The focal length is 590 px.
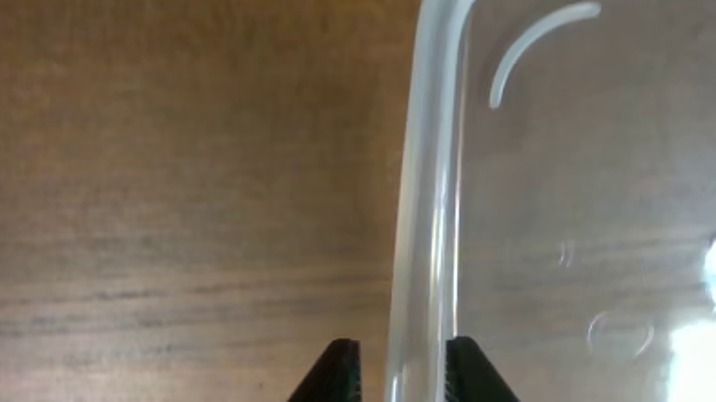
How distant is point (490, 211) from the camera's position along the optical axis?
6.59 inches

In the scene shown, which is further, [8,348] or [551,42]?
[8,348]

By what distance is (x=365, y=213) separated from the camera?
0.595 ft

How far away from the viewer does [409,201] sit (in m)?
0.176

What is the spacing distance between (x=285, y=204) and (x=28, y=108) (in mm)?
80

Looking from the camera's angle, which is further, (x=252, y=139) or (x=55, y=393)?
(x=55, y=393)

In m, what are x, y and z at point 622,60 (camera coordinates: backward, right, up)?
(-0.151, 0.071, 0.037)

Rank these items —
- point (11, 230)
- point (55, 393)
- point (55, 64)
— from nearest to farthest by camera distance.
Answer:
1. point (55, 64)
2. point (11, 230)
3. point (55, 393)

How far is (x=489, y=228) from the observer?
0.559 feet

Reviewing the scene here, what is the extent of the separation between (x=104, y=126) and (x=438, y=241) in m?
0.104

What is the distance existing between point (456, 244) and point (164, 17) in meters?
0.105

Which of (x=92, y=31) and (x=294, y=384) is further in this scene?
(x=294, y=384)

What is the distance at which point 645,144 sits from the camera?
159 millimetres

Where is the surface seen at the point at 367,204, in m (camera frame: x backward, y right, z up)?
(-0.180, 0.003, -0.001)

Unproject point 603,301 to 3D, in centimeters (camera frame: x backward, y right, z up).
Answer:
(-18.3, 7.8, -3.2)

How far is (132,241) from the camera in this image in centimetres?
19.3

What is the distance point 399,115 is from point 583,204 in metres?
0.060

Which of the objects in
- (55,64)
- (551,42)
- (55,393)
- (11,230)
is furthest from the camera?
(55,393)

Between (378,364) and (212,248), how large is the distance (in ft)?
0.217

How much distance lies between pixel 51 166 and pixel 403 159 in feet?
0.351

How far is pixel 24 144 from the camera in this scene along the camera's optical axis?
185 mm

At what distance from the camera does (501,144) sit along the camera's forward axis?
0.522 ft

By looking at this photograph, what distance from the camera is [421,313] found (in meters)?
0.189
